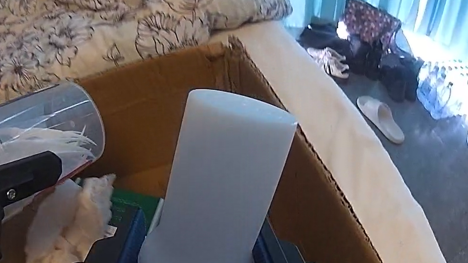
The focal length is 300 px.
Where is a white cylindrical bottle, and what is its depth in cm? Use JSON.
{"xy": [196, 261], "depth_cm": 8.9}
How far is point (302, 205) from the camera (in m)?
0.196
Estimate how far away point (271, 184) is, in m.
0.088
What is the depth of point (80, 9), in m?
0.529
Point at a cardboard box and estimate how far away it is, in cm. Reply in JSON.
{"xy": [141, 99], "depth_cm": 27.8}
